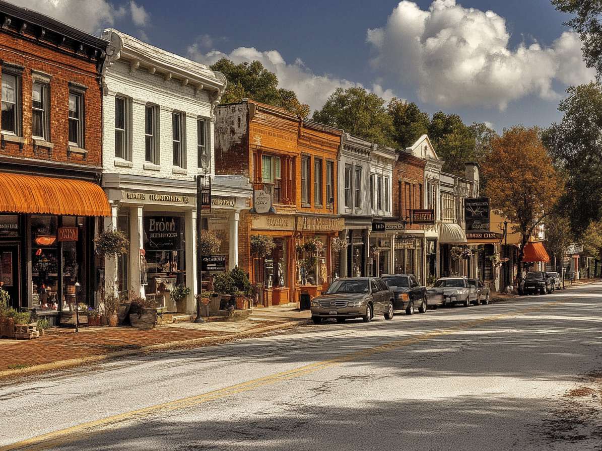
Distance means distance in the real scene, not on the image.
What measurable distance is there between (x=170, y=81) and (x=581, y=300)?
27.0 meters

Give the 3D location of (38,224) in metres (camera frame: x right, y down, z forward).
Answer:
(-7.34, -0.02, 21.62)

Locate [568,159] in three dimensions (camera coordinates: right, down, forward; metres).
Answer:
(17.98, -4.42, 52.60)

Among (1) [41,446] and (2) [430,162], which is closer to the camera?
(1) [41,446]

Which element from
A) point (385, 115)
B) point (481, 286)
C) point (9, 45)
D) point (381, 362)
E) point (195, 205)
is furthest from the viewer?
point (385, 115)

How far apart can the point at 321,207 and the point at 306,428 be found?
30.3 metres

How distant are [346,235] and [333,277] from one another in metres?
2.93

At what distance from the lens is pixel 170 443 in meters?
7.93

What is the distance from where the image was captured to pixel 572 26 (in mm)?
29725

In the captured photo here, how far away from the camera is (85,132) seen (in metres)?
23.1

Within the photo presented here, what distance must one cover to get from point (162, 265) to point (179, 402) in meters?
17.1

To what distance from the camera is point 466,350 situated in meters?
16.2

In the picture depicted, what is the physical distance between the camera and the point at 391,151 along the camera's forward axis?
47237 millimetres

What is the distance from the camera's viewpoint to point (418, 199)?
54.3m

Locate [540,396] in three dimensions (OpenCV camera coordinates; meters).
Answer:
(3.30, 2.37, 10.78)

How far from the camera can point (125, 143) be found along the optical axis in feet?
82.1

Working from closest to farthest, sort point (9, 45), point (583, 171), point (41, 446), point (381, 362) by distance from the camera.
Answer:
point (41, 446)
point (381, 362)
point (9, 45)
point (583, 171)

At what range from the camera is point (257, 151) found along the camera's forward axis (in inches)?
1290

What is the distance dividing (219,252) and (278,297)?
494 centimetres

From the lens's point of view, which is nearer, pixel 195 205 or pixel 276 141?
pixel 195 205

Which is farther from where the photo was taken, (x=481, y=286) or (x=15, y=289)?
(x=481, y=286)

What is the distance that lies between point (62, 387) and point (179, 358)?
4174 millimetres

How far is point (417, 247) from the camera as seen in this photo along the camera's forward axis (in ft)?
177
